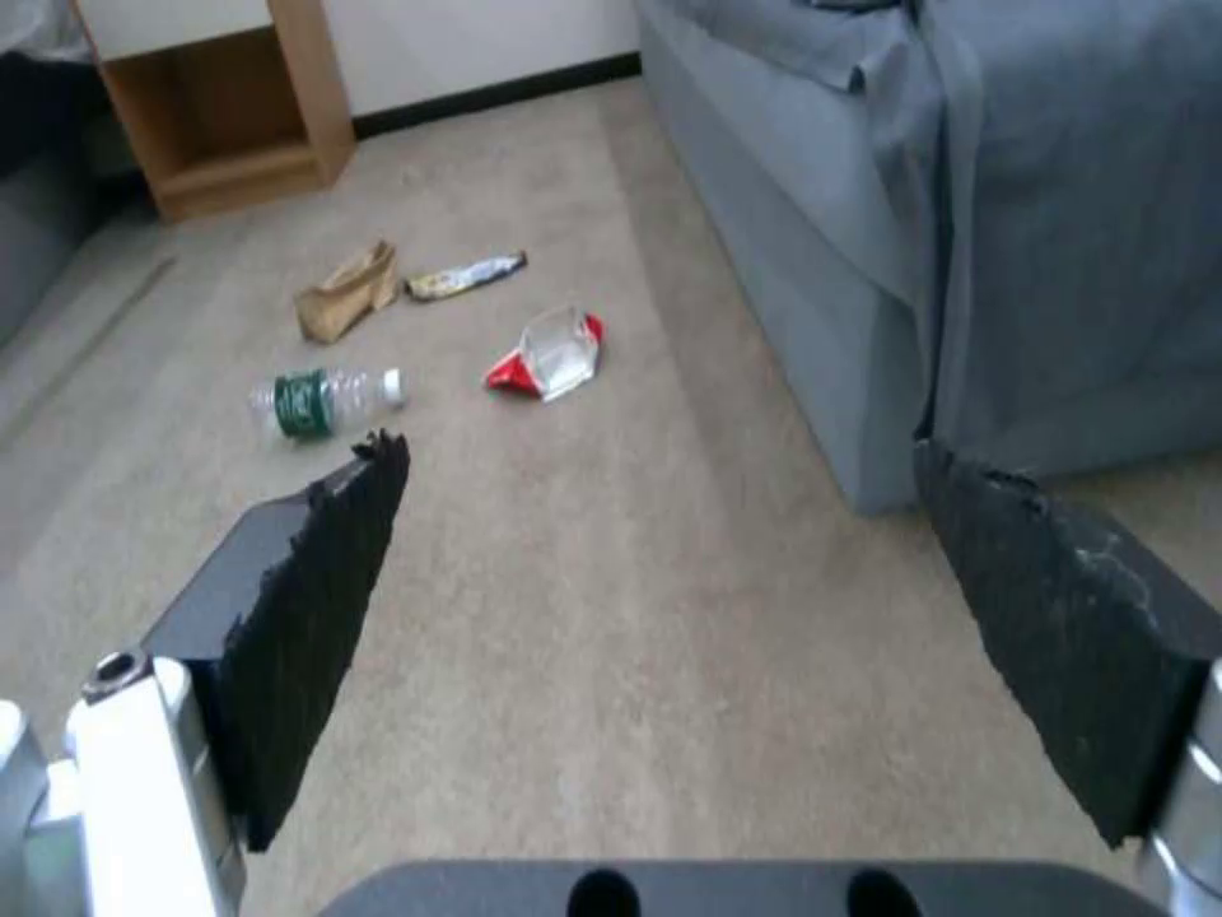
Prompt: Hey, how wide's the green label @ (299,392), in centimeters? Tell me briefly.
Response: Approximately 5.5 cm.

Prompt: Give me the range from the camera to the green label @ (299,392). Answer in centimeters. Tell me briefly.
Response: Maybe 75.1 cm.

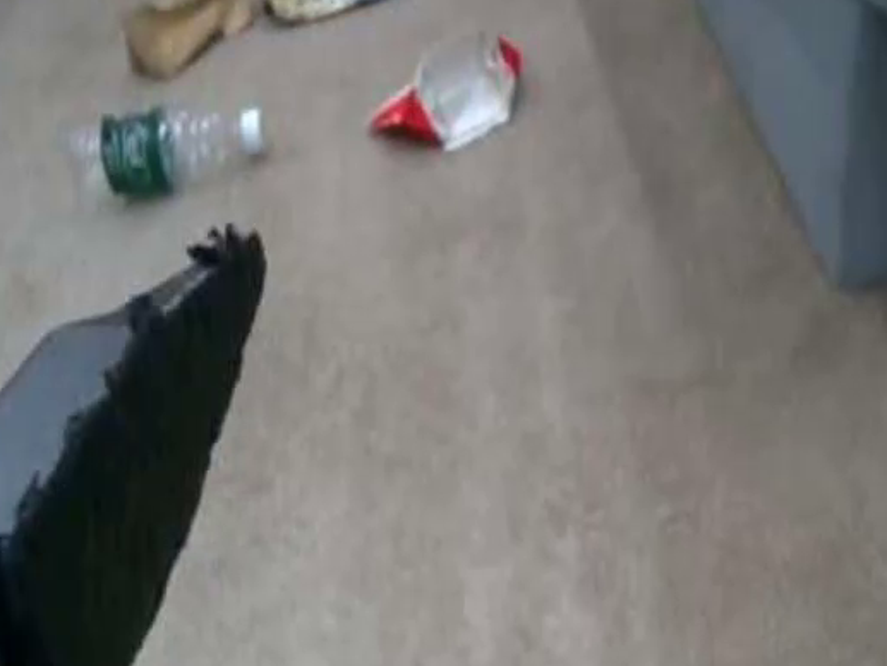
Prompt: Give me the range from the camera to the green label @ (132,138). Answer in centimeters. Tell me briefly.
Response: Maybe 79.1 cm.

